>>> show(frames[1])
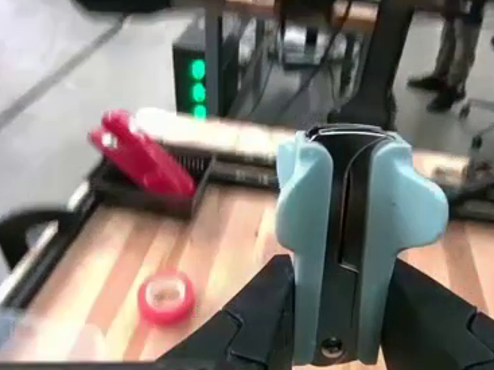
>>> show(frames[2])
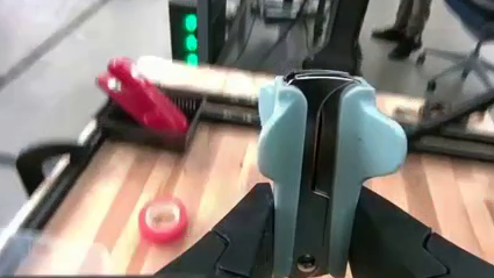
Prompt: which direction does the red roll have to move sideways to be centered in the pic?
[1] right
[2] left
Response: 1

